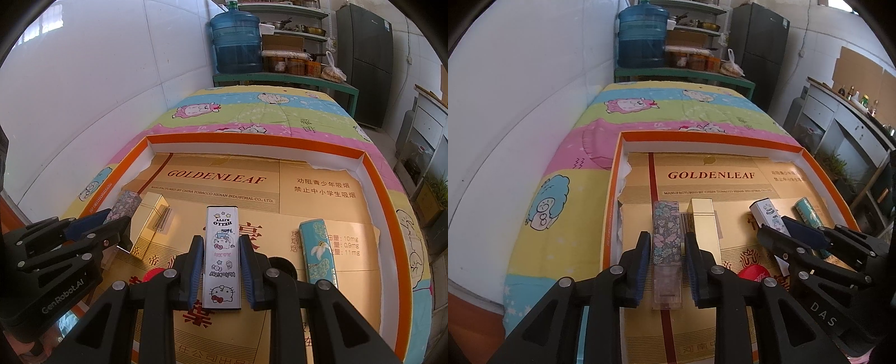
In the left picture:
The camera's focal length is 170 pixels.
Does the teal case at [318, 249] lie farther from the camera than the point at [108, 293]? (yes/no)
yes

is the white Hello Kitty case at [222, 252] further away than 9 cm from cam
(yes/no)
yes

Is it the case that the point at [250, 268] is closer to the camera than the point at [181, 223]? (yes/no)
yes

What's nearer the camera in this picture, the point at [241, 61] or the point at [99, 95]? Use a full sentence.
Depth-wise, of the point at [241, 61] and the point at [99, 95], the nearer is the point at [99, 95].

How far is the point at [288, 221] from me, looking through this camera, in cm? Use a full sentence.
The point at [288, 221] lies at roughly 13.7 cm from the camera.

